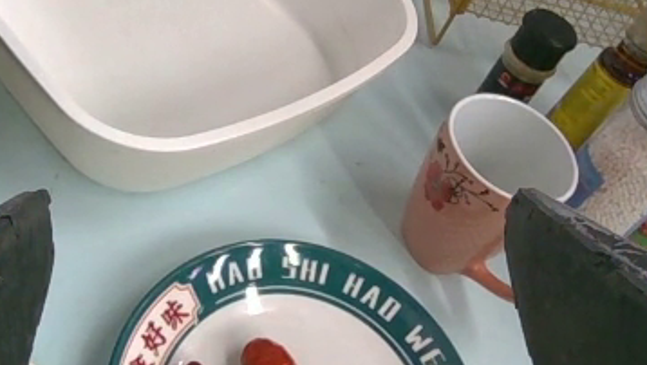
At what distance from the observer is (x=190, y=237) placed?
1.533 feet

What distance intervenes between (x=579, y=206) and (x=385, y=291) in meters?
0.141

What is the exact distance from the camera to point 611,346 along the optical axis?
0.106 m

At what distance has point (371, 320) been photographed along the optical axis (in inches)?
18.12

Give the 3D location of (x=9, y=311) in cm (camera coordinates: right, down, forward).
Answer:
(-5.1, 2.1, 12.6)

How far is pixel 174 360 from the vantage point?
40.9 cm

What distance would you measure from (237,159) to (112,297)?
11.5 centimetres

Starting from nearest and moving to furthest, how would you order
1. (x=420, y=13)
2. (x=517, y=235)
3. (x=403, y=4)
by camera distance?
(x=517, y=235)
(x=403, y=4)
(x=420, y=13)

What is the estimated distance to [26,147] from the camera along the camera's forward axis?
466mm

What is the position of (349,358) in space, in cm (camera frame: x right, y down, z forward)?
(1.4, 9.7, 44.6)

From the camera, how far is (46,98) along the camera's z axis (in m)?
0.404

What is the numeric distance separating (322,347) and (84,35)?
27.1 cm

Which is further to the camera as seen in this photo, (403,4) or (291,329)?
(403,4)

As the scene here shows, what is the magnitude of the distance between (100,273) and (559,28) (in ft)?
1.136

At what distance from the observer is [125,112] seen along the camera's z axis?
0.504 m

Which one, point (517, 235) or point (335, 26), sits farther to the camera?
point (335, 26)

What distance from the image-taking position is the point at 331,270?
464mm

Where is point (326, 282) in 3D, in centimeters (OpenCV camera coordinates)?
(0.1, 5.7, 46.1)

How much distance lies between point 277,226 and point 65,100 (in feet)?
0.519

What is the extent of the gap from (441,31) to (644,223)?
222 mm

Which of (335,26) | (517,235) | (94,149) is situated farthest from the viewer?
(335,26)

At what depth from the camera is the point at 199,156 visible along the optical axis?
1.398 feet

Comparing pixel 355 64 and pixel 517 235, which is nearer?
pixel 517 235
